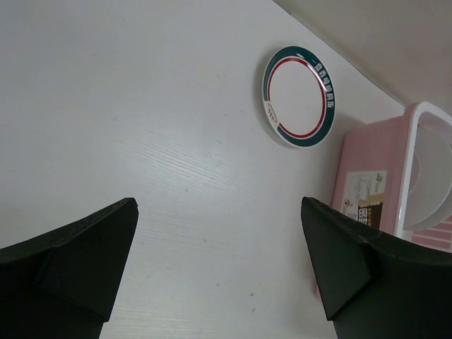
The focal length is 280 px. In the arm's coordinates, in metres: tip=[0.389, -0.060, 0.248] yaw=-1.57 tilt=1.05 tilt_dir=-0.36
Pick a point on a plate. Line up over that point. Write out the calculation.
Plate: pixel (299, 99)
Spot straight below the gripper: (127, 195)
Error right in the image ≈ 0.291 m
Error up in the image ≈ 0.169 m
Image right, in the arm's axes = (cos(yaw), sin(yaw)) = (cos(-1.57), sin(-1.57)) = (0.001, -1.000)
Image up, in the arm's axes = (-sin(yaw), cos(yaw)) = (1.000, 0.001)
Move = error right × image right + error up × image up = 0.291 × (0.001, -1.000) + 0.169 × (1.000, 0.001) = (0.169, -0.291) m
Goal = tip + move = (0.389, -0.060) + (0.169, -0.291) = (0.558, -0.351) m
Distance to move = √(0.169² + (-0.291)²) = 0.337 m
Lined up before the move (within 0.02 m)? 0.337 ≥ 0.02, so no
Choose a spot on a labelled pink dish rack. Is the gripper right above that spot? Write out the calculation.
Labelled pink dish rack: pixel (385, 190)
Spot straight below the gripper: (127, 195)
Error right in the image ≈ 0.379 m
Error up in the image ≈ 0.004 m
Image right, in the arm's axes = (cos(yaw), sin(yaw)) = (cos(-1.57), sin(-1.57)) = (0.001, -1.000)
Image up, in the arm's axes = (-sin(yaw), cos(yaw)) = (1.000, 0.001)
Move = error right × image right + error up × image up = 0.379 × (0.001, -1.000) + 0.004 × (1.000, 0.001) = (0.004, -0.379) m
Goal = tip + move = (0.389, -0.060) + (0.004, -0.379) = (0.393, -0.439) m
Distance to move = √(0.004² + (-0.379)²) = 0.379 m
Lined up (within 0.02 m)? 0.379 ≥ 0.02, so no
